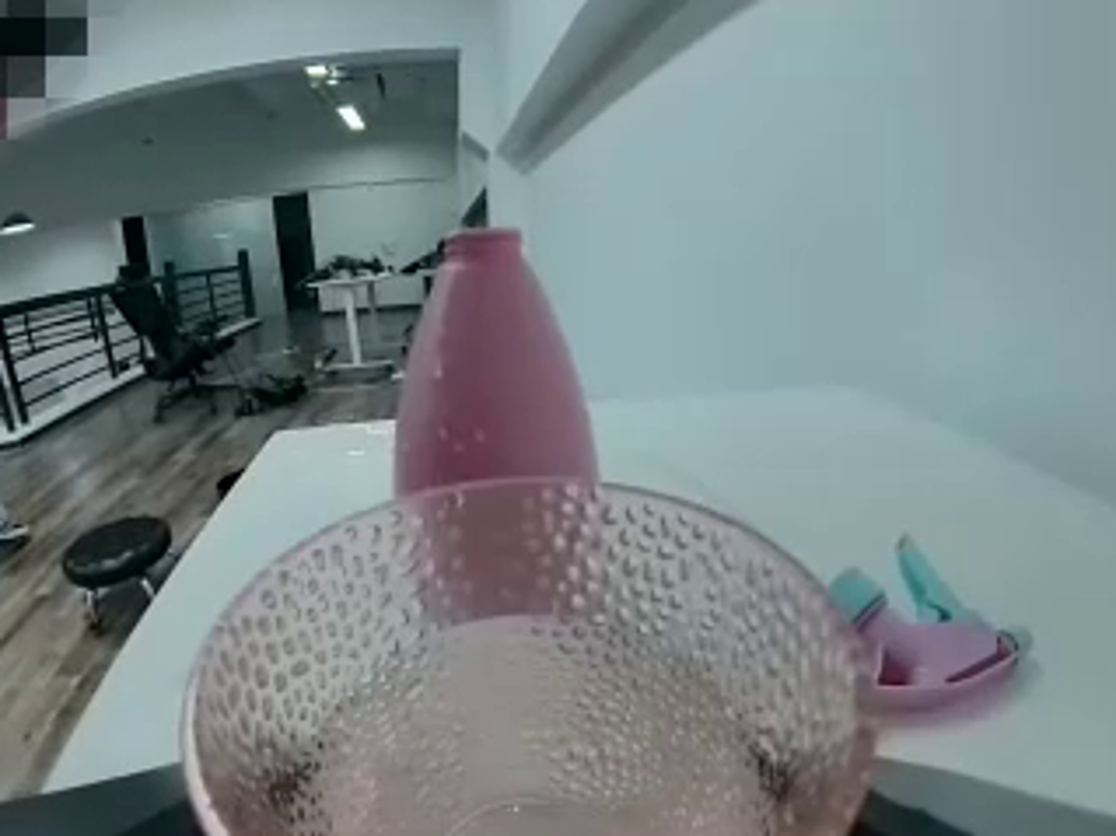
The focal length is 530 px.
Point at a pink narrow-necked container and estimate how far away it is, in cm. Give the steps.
Location: (491, 393)
Edge pixels: (408, 364), (568, 352)
Span in the image = sqrt((568 - 408)**2 + (364 - 352)**2) = 160 px
Real span ~ 5.6 cm
Depth = focal length * real span / span in the image = 530 * 5.6 / 160 = 18.6 cm
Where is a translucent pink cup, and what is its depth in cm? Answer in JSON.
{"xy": [585, 655], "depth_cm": 9.4}
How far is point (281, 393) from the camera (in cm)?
357.6
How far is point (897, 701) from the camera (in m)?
0.158
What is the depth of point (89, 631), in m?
1.345
